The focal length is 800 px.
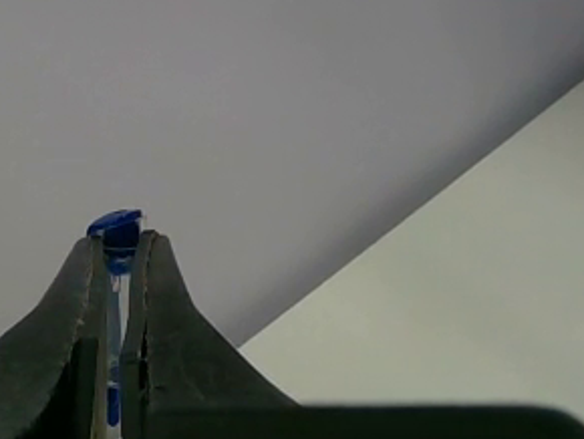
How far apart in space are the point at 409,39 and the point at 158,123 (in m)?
0.225

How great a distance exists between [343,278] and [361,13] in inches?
8.76

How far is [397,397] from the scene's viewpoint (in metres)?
0.580

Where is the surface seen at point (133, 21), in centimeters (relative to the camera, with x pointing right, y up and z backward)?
(-11.7, 14.8, -57.6)

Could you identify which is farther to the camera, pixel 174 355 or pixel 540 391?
pixel 540 391

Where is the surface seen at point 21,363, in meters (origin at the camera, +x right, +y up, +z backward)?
(-0.030, -0.016, -0.085)

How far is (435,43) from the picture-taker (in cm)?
69.3

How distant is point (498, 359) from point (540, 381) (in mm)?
34

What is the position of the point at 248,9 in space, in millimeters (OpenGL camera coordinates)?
(-33, 163, -611)

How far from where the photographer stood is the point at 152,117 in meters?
0.613

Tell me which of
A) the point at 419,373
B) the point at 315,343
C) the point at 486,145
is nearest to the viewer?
the point at 419,373

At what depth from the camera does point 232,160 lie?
2.158 feet

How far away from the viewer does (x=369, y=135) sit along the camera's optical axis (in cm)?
70.2

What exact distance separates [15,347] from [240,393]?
0.095 feet

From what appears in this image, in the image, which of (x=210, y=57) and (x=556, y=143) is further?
(x=556, y=143)

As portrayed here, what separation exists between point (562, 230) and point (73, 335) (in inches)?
22.63

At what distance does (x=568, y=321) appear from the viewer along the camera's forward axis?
56.5cm

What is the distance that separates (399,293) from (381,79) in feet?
0.582

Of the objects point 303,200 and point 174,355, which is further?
point 303,200

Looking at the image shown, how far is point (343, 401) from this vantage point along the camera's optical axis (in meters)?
0.601

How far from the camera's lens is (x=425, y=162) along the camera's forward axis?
0.737 metres

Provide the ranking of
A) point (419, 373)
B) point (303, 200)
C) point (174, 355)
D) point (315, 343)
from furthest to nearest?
point (303, 200) → point (315, 343) → point (419, 373) → point (174, 355)

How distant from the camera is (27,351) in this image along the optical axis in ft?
0.293
